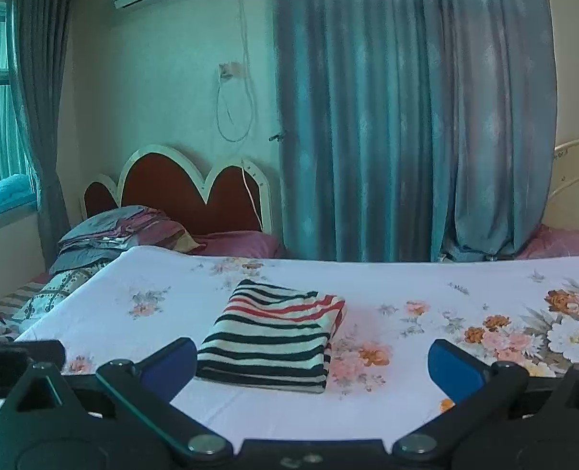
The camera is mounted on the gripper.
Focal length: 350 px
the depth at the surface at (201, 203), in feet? 6.9 ft.
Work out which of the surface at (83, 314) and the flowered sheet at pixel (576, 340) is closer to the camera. The flowered sheet at pixel (576, 340).
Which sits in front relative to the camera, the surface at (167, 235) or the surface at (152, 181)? The surface at (167, 235).
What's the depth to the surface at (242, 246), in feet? 6.3 ft.
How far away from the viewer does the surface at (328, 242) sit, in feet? 6.4 ft.
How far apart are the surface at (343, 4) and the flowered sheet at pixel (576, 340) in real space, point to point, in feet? 6.0 ft.
